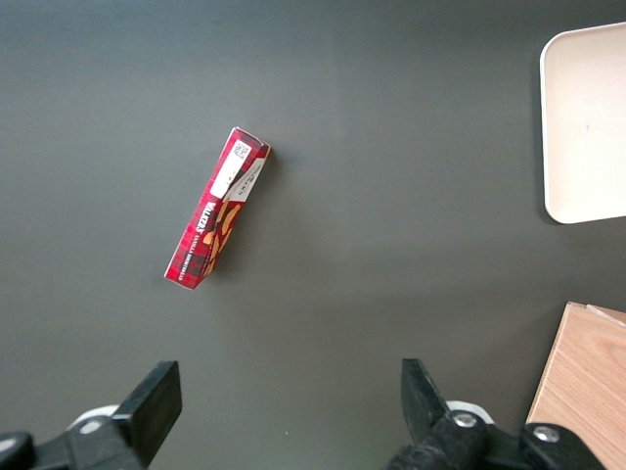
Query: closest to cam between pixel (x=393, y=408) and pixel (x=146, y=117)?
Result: Pixel (x=146, y=117)
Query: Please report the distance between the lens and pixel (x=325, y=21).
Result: 0.523 m
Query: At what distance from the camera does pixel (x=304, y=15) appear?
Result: 0.521 m
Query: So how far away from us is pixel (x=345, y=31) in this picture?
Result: 0.526 m
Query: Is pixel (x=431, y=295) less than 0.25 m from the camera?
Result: No
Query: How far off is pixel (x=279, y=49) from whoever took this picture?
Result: 0.528 m
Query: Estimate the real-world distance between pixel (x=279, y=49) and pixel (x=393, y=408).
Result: 0.582 m
